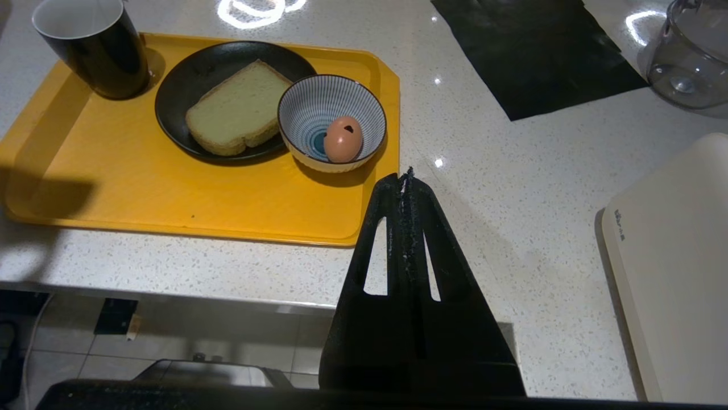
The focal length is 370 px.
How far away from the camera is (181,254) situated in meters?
0.342

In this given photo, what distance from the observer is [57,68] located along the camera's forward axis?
0.430 m

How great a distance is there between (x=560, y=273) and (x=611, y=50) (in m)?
0.404

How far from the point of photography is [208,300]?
0.325 m

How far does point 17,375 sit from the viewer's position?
1020 millimetres

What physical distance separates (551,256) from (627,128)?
0.793 ft

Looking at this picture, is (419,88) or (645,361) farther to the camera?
(419,88)

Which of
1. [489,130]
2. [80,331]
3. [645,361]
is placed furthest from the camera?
[80,331]

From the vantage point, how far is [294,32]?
523 mm

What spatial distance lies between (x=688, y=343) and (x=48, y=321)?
147.9 centimetres

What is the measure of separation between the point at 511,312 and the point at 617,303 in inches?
4.46

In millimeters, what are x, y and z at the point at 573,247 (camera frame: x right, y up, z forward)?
(219, -41, 379)

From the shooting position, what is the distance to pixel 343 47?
0.516 meters

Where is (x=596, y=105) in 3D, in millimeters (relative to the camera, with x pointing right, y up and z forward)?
(317, 140, 491)

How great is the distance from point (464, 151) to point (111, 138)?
40.4 centimetres

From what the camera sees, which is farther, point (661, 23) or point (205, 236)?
point (661, 23)

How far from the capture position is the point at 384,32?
0.539 metres

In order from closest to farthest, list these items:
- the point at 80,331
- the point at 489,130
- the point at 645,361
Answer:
the point at 645,361
the point at 489,130
the point at 80,331

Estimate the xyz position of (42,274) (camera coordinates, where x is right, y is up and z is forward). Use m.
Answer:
(-0.291, -0.060, 0.330)

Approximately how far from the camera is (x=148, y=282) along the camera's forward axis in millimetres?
327

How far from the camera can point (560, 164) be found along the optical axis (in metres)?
0.434

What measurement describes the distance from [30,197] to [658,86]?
784mm

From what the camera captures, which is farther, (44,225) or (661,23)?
(661,23)
